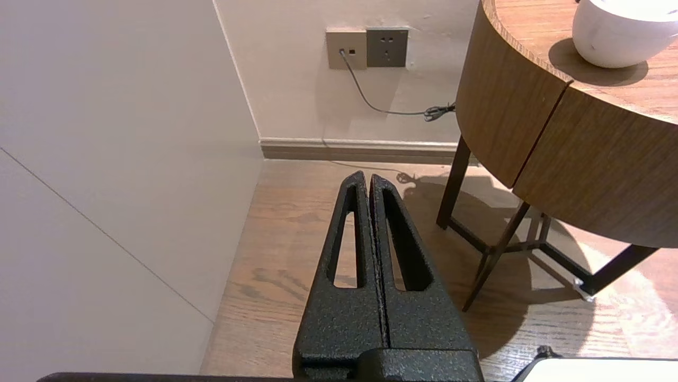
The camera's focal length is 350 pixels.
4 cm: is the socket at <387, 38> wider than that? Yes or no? Yes.
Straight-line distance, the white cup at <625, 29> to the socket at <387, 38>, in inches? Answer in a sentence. The straight-line distance between the white cup at <625, 29> and the socket at <387, 38> is 19.5 in.
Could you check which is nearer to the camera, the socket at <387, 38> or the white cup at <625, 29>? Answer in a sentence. Comparing the socket at <387, 38> with the white cup at <625, 29>, the nearer to the camera is the white cup.
